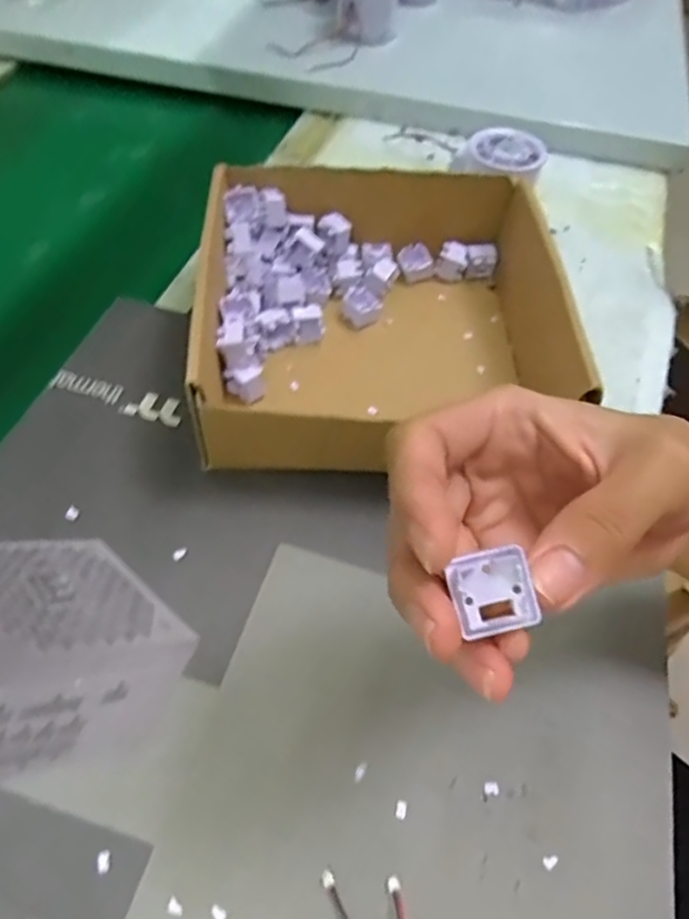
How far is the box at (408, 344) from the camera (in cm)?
39.3
